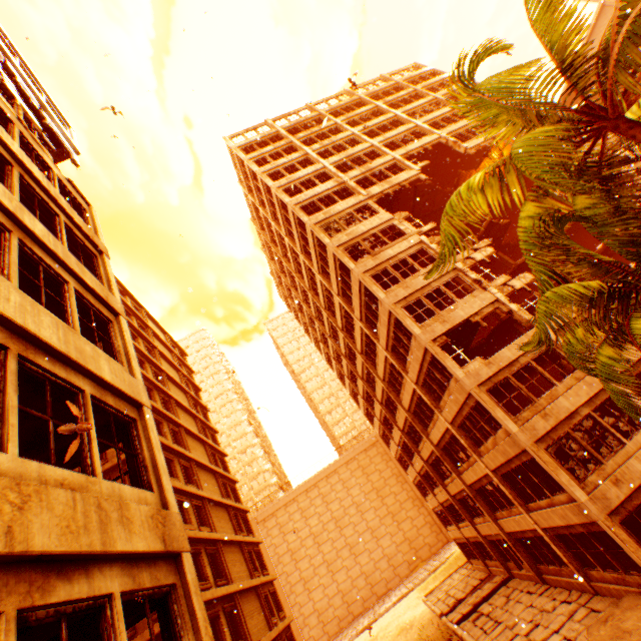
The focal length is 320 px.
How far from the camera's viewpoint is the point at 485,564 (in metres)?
26.4

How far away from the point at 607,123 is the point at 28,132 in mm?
14937

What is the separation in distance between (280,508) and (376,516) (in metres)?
15.4

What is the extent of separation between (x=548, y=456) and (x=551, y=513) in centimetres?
326

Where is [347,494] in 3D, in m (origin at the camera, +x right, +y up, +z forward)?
(4.36, -28.55, 52.66)

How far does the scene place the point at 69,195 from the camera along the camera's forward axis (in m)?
10.8

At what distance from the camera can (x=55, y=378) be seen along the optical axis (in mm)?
4875

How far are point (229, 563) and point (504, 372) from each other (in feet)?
70.1

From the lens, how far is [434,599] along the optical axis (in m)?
30.3

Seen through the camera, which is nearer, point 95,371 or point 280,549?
point 95,371

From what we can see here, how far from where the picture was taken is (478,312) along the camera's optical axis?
1722 cm

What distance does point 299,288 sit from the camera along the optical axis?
36.3m

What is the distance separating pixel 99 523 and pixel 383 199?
85.1 feet

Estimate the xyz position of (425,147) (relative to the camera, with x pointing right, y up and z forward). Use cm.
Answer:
(894, 1477, 2739)

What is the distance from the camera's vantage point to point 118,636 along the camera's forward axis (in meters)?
3.47

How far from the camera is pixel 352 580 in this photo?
46250 millimetres

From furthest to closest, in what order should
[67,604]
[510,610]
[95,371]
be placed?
[510,610] > [95,371] > [67,604]

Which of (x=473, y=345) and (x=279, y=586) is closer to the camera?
(x=473, y=345)

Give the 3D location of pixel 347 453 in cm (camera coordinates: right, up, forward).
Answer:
(465, -2327, 5619)

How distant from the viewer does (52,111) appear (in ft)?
46.9

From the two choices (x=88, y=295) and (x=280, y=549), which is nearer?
(x=88, y=295)

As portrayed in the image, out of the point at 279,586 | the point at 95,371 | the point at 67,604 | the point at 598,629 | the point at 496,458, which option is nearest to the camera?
the point at 67,604

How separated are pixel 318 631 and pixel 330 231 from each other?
52642 mm
